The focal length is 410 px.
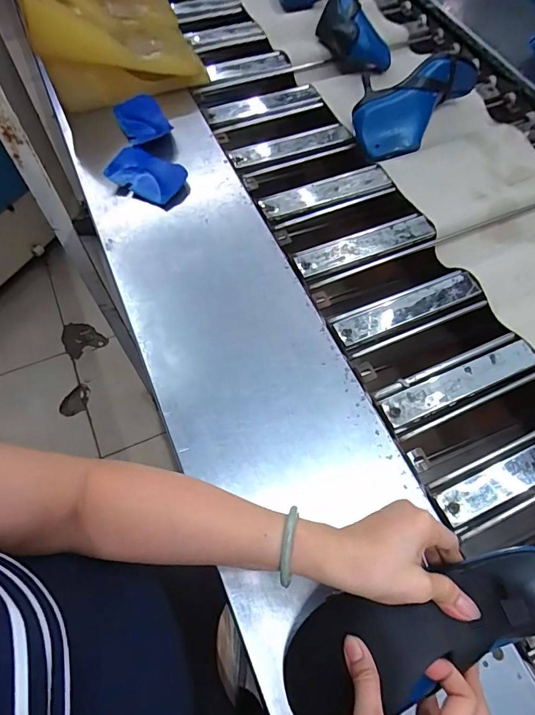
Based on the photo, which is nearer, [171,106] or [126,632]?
[126,632]

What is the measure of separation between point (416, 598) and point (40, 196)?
2.247 ft

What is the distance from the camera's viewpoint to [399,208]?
0.74m

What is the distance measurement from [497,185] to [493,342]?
342mm

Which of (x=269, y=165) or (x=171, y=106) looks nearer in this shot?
(x=269, y=165)

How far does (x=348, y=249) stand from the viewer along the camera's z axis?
67.5 centimetres

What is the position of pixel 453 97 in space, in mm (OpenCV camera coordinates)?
(386, -535, 870)

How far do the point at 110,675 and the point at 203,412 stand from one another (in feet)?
0.87

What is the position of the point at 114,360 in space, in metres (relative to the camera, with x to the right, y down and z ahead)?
(-0.512, 0.012, 1.397)

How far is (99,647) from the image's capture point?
0.32 metres

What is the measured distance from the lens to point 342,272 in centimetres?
65.7

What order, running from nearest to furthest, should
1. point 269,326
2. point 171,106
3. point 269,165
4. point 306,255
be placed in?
point 269,326, point 306,255, point 269,165, point 171,106

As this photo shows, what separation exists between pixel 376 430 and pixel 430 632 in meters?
0.22

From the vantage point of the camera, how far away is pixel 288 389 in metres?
0.52

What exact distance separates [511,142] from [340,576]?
90.0 centimetres

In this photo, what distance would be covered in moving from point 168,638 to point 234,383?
0.27 meters

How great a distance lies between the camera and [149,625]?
0.33 meters

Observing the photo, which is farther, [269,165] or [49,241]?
[49,241]

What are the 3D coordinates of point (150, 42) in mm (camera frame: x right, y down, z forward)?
(-219, -587, 805)

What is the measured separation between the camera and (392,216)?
72.6 cm

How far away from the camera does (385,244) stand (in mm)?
686

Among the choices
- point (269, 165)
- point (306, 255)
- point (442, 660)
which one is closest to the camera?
point (442, 660)

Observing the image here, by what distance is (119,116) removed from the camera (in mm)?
746
